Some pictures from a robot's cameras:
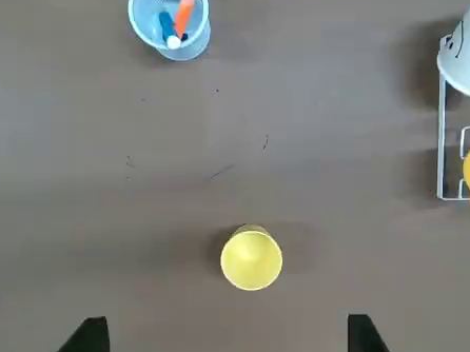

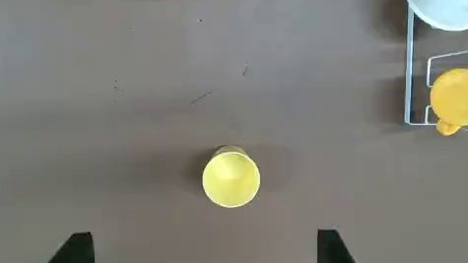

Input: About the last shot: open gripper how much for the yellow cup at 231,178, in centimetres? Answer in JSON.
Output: {"estimate_cm": 7.7}
